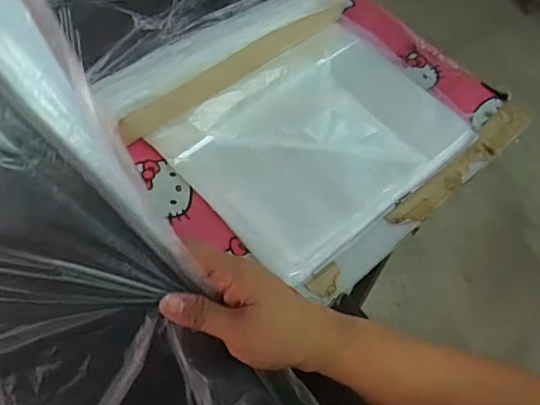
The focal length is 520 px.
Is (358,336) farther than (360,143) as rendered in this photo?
No

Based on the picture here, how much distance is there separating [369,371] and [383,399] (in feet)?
0.08

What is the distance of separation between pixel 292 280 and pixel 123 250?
0.952ft

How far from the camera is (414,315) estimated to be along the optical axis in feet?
4.39

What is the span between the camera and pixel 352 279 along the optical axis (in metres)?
0.59

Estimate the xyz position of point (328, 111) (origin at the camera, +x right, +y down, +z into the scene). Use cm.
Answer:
(7.6, -11.7, 67.7)

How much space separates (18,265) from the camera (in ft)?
1.02

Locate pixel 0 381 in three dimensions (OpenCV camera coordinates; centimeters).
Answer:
(-16.7, 11.1, 32.6)

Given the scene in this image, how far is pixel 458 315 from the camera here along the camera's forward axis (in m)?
1.30

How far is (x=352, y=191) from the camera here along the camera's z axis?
0.64m

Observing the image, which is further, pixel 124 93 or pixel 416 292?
pixel 416 292

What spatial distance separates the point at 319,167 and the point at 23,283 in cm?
41.3

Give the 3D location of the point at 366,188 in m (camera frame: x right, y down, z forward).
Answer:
(0.119, -0.018, 0.647)

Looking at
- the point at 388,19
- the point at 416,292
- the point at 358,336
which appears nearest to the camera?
the point at 358,336

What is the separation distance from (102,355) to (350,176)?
39.9 cm

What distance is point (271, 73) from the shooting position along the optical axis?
27.95 inches

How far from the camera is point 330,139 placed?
26.32 inches

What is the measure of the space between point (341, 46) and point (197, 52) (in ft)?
0.72

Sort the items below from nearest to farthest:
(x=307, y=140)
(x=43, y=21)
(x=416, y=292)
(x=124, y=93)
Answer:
(x=43, y=21)
(x=124, y=93)
(x=307, y=140)
(x=416, y=292)

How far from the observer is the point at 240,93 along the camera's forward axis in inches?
27.21

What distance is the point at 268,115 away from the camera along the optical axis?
67.8cm

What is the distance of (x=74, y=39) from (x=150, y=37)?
0.09 meters

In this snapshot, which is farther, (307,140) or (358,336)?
(307,140)
